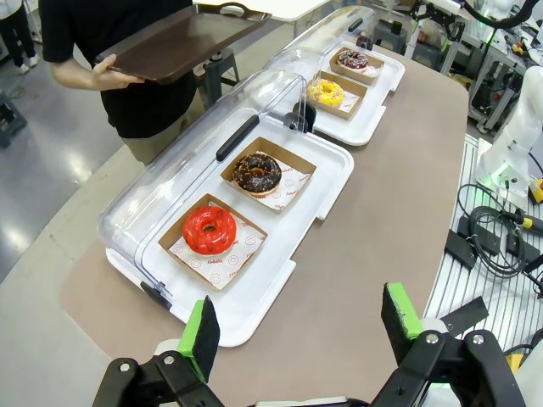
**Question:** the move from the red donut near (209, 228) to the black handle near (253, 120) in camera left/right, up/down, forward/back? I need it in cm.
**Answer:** right: 7.9 centimetres, up: 15.8 centimetres, back: 9.6 centimetres

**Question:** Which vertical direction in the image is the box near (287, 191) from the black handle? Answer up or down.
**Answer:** down

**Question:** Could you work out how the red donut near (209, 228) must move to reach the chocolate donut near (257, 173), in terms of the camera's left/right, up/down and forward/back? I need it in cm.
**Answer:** right: 7.8 centimetres, up: 10.1 centimetres, forward: 6.8 centimetres

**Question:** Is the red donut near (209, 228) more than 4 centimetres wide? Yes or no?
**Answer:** yes

